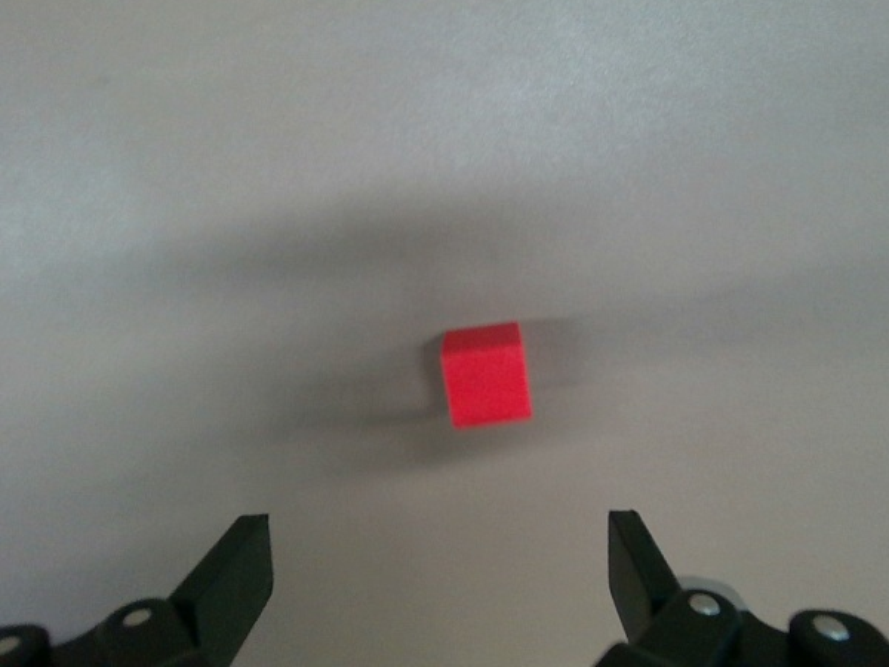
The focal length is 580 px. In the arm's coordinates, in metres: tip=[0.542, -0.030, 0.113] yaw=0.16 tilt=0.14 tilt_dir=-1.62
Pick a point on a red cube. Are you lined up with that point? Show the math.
Red cube: pixel (482, 359)
Spot straight below the gripper: (456, 399)
Gap right in the picture ≈ 0.011 m
Gap up in the picture ≈ 0.018 m
Picture right, in the arm's axes = (cos(yaw), sin(yaw)) = (cos(0.16), sin(0.16)) = (0.987, 0.159)
Picture up, in the arm's axes = (-sin(yaw), cos(yaw)) = (-0.159, 0.987)
Move = gap right * picture right + gap up * picture up = 0.011 * (0.987, 0.159) + 0.018 * (-0.159, 0.987) = (0.008, 0.020) m
Target = tip + move = (0.542, -0.030) + (0.008, 0.020) = (0.550, -0.010) m
Distance to move = sqrt(0.008^2 + 0.020^2) = 0.022 m
Lined up (within 0.02 m)? 0.022 >= 0.02, so no
